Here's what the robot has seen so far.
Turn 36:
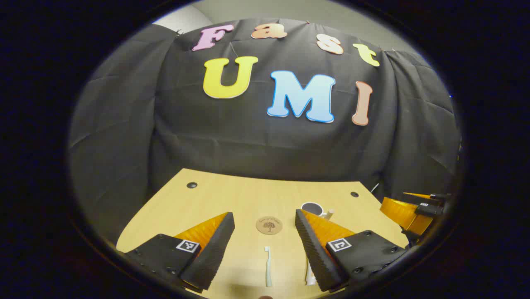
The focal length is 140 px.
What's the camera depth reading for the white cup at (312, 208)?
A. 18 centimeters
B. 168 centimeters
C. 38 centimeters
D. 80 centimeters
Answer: C.
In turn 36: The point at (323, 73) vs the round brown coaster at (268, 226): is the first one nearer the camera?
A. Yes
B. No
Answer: B.
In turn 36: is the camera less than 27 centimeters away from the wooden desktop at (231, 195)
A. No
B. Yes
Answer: A.
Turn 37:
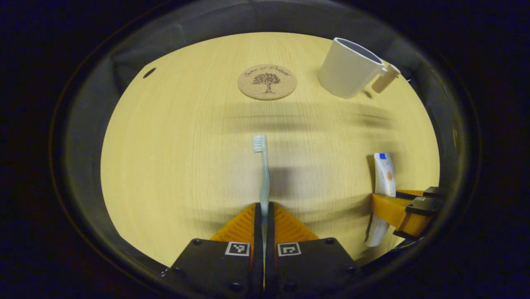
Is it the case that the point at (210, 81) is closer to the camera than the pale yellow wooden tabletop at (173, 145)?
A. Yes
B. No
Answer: B.
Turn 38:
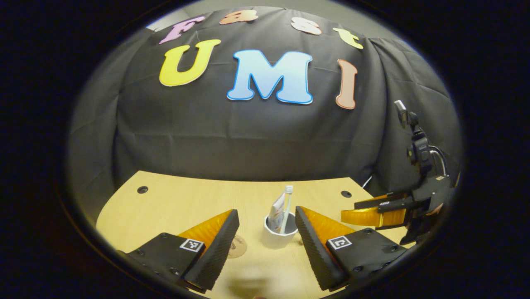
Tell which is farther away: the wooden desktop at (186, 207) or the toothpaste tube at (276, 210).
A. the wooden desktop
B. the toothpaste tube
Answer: A.
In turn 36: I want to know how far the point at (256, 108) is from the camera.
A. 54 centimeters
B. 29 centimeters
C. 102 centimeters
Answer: A.
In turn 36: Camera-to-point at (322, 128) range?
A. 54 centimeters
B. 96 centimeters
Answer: A.
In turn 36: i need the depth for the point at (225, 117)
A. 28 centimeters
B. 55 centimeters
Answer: B.
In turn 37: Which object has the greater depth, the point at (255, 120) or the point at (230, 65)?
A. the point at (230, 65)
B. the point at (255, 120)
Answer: A.
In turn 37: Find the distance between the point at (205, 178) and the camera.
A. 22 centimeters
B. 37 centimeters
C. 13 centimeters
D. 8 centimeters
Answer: C.
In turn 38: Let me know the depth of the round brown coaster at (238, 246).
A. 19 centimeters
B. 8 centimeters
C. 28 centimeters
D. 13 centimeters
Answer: C.
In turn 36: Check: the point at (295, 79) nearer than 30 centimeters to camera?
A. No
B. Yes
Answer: A.
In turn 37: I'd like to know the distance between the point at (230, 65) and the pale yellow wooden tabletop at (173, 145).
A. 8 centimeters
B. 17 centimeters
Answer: B.
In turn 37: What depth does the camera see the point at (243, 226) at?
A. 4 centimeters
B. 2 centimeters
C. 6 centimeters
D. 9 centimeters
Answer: D.
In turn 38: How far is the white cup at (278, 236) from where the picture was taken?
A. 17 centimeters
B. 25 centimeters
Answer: B.
